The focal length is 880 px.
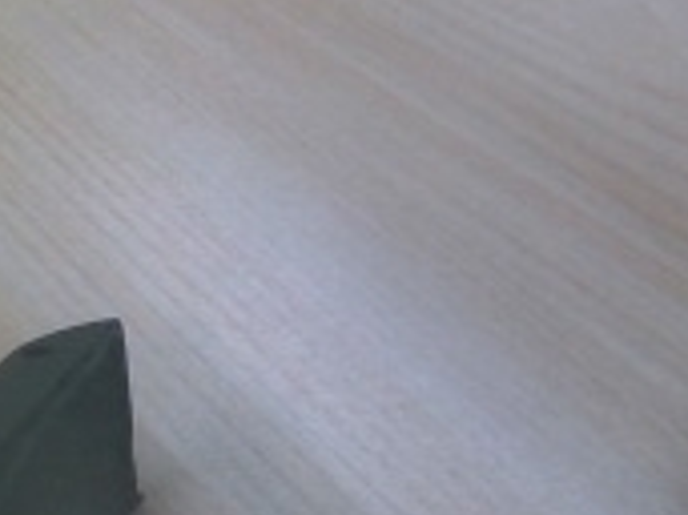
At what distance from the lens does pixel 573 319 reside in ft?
0.37

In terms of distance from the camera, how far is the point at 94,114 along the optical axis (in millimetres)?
135

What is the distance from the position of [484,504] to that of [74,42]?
0.10 m

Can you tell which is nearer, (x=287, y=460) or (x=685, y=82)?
(x=287, y=460)

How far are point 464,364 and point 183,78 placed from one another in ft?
0.21

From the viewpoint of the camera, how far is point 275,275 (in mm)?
118

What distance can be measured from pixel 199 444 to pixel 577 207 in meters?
0.06

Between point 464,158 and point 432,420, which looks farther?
point 464,158

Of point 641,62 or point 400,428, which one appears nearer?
point 400,428

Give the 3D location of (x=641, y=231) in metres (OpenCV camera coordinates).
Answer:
(0.041, -0.004, 0.118)

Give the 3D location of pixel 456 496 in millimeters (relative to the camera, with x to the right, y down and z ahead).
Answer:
(13, 28, 100)

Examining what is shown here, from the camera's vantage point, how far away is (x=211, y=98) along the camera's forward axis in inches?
5.34

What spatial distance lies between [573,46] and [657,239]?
0.04 meters

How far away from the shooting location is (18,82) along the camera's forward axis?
0.458ft

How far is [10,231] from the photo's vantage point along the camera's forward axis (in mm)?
124

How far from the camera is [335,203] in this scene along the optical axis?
0.406ft

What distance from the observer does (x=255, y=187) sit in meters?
0.13

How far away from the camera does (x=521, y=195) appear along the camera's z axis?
123mm

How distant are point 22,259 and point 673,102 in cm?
9.7

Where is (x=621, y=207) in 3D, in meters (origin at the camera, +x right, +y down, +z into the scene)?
(0.039, -0.007, 0.121)

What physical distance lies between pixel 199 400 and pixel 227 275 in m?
0.02
